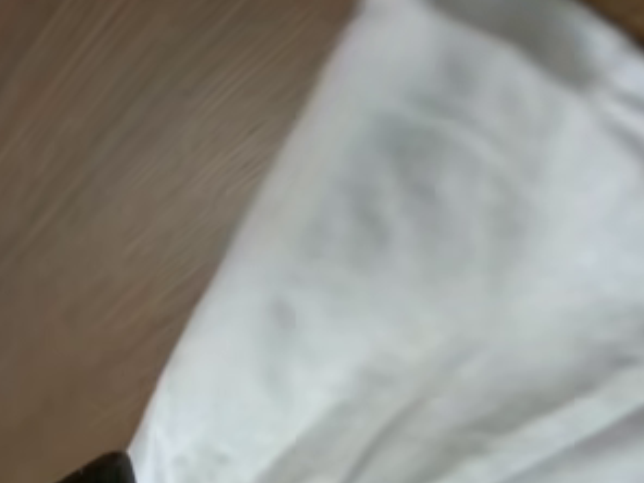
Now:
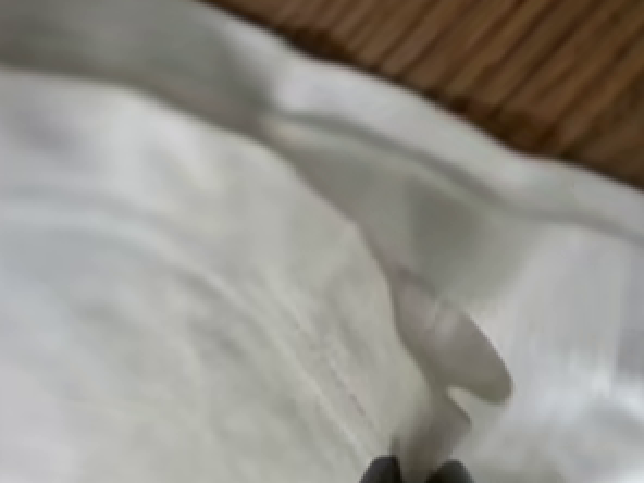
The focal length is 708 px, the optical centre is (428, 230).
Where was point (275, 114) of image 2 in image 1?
[605, 88]
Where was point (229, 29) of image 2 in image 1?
[592, 24]
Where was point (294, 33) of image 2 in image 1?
[641, 37]
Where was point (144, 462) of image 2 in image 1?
[414, 318]
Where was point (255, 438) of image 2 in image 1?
[506, 319]
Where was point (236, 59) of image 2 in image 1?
[589, 45]
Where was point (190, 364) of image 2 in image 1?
[476, 253]
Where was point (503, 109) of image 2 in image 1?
out of view
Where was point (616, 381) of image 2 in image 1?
out of view
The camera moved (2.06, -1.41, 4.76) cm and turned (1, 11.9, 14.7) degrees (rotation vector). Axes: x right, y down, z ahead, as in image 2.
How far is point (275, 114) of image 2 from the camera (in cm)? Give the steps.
Match in image 1: (605, 88)
Lens distortion: small
Without the rotation = (605, 88) rotated by (-1, -11.9, -14.7) degrees = (417, 83)
Disparity in x = 417 - 275 = 142 px
Pixels from centre = 417 - 428 = -11 px
Depth = (focal length * move right - pixels from centre * move ahead) / disparity = (708 * 2.06 - (-11) * 4.76) / 142 = (1458.48 - (-52.36)) / 142 = 1510.84 / 142 = 10.6 cm
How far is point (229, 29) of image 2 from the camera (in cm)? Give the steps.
Match in image 1: (592, 24)
Lens distortion: small
Without the rotation = (592, 24) rotated by (-1, -11.9, -14.7) degrees = (389, 25)
Disparity in x = 389 - 229 = 160 px
Pixels from centre = 389 - 428 = -39 px
Depth = (focal length * move right - pixels from centre * move ahead) / disparity = (708 * 2.06 - (-39) * 4.76) / 160 = (1458.48 - (-185.64)) / 160 = 1644.12 / 160 = 10.3 cm
